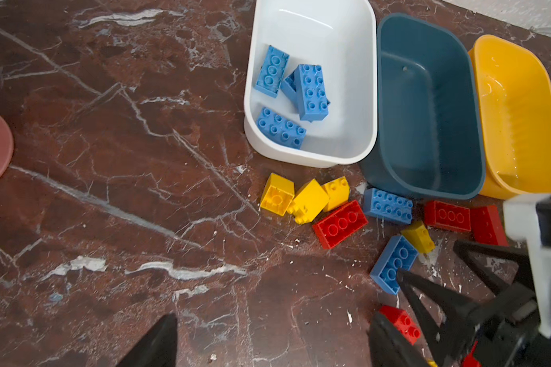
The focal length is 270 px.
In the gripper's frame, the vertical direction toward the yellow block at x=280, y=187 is down.
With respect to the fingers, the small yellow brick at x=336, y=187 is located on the right.
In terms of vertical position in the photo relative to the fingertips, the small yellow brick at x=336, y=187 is further up.
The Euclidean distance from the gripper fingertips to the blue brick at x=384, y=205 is 11.9 inches.
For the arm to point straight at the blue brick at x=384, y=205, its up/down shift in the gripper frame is 4.1 inches down.
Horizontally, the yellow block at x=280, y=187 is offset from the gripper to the right.
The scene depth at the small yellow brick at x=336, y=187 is 12.9 inches.
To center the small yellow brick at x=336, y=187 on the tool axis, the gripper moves 3.1 inches right and 2.8 inches down.
